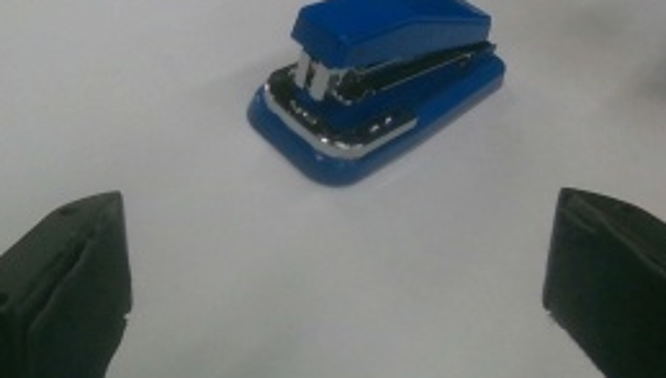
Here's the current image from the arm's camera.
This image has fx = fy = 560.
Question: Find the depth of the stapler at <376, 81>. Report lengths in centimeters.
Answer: 22.2 centimeters

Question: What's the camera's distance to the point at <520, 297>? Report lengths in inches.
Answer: 7.9 inches

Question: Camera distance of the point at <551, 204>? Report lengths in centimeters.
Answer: 23.7 centimeters

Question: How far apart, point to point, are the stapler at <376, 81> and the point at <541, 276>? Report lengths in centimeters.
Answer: 9.5 centimeters

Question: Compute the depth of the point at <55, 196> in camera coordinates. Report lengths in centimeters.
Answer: 17.8 centimeters

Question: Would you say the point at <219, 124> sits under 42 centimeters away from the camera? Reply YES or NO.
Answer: YES

